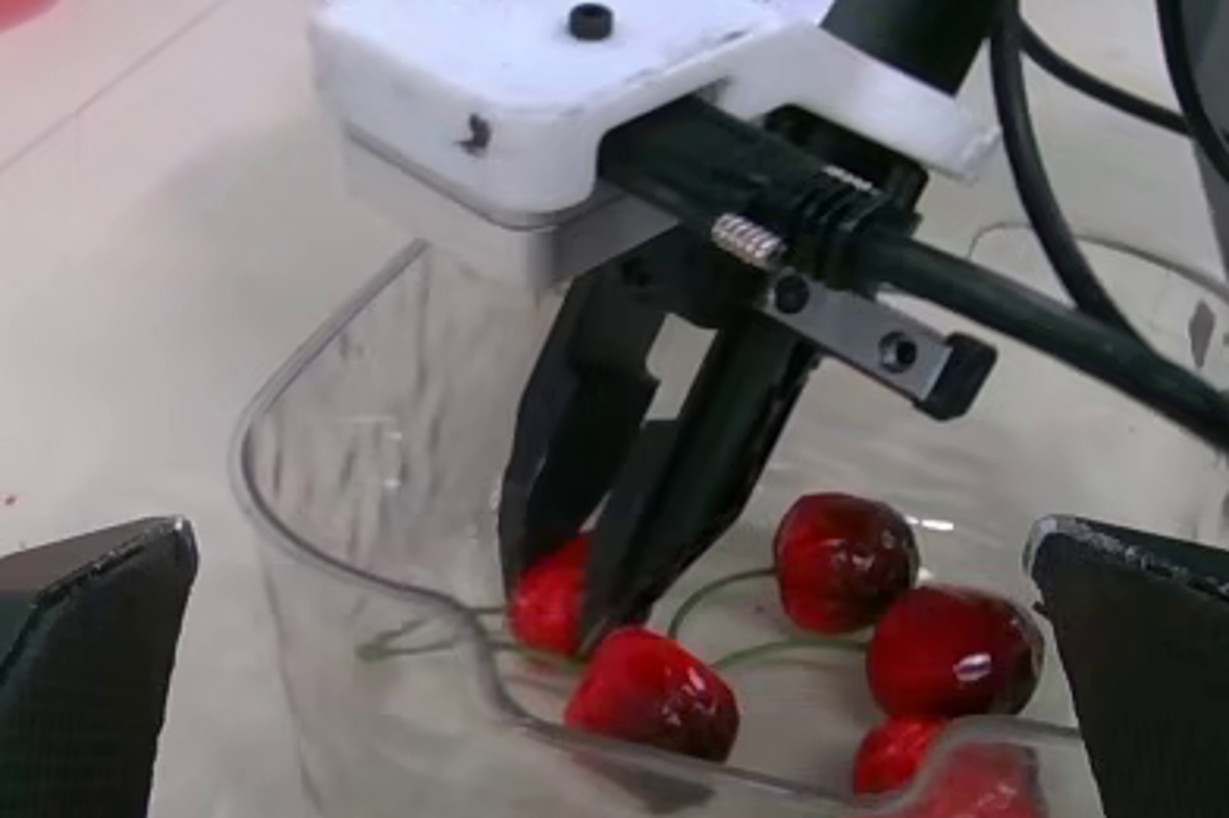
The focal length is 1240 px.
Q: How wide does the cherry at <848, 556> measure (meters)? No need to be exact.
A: Measured across, the cherry at <848, 556> comes to 0.03 m.
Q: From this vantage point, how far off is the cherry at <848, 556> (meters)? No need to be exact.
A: The camera is separated from the cherry at <848, 556> by 0.24 m.
